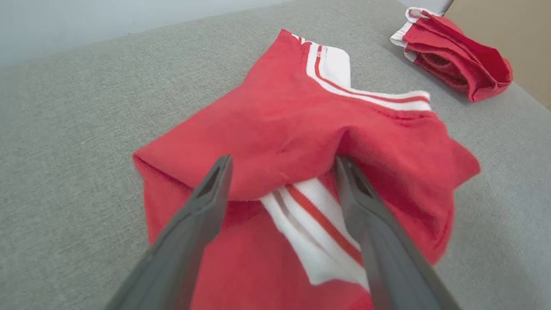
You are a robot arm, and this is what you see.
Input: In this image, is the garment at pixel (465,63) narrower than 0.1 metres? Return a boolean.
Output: True
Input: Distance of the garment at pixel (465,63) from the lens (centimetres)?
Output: 28.6 centimetres from the camera.
